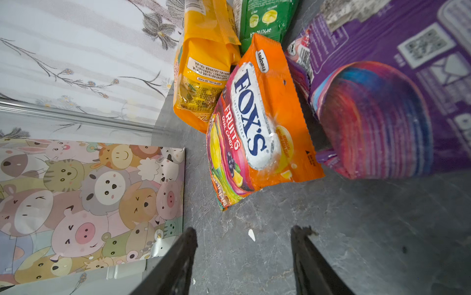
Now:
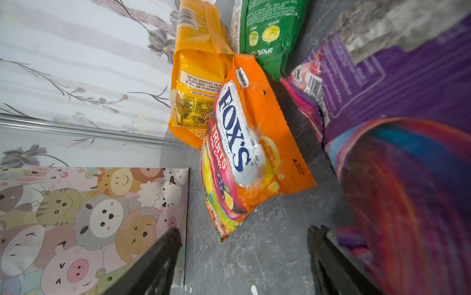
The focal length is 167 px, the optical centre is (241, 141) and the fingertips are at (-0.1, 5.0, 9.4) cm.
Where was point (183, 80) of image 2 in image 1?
[190, 67]
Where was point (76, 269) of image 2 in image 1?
[84, 231]
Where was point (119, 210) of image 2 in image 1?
[121, 182]
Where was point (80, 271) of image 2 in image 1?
[87, 233]
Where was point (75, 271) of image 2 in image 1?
[83, 233]
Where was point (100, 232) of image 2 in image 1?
[105, 200]
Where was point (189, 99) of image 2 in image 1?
[195, 84]
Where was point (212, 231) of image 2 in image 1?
[210, 198]
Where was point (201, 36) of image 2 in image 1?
[209, 22]
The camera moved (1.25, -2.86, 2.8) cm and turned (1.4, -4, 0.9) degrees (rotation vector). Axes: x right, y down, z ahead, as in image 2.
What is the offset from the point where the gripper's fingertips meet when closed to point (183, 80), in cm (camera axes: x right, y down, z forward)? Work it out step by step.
Same point in image 1: (190, 67)
Lens distortion: small
With the camera's turn undone = (190, 67) rotated by (-1.4, 4, -0.9) degrees = (202, 74)
Disparity in x = 202 - 183 = 19 px
Pixels from centre = 202 - 241 = -39 px
Depth = (focal length * move right - pixels from centre * move ahead) / disparity = (167 * 1.25 - (-39) * 2.8) / 19 = (208.75 - (-109.2)) / 19 = 317.95 / 19 = 16.7 cm
Right of the camera ≈ -5.9 cm
Down from the camera ≈ -5.7 cm
Offset = (right, down, depth) - fingertips = (-5.9, -5.7, 16.7) - (-0.1, 5.0, 9.4) = (-5.8, -10.7, 7.3) cm
Between the fingers? no
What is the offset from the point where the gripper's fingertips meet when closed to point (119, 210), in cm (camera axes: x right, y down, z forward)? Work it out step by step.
Same point in image 1: (121, 182)
Lens distortion: small
With the camera's turn undone = (121, 182) rotated by (-1.4, 4, -0.9) degrees = (138, 186)
Disparity in y = 186 - 210 = -24 px
Pixels from centre = 186 - 141 = 45 px
Depth = (focal length * move down - pixels from centre * move ahead) / disparity = (167 * (-2.86) - 45 * 2.8) / (-24) = (-477.62 - 126) / (-24) = -603.62 / (-24) = 25.2 cm
Right of the camera ≈ -18.6 cm
Down from the camera ≈ 9.8 cm
Offset = (right, down, depth) - fingertips = (-18.6, 9.8, 25.2) - (-0.1, 5.0, 9.4) = (-18.5, 4.8, 15.8) cm
Between the fingers? no
